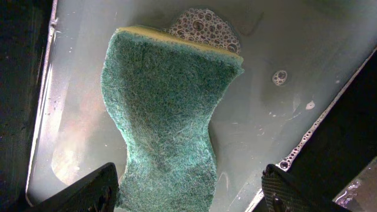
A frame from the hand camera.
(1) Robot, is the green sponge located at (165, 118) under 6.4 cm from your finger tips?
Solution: yes
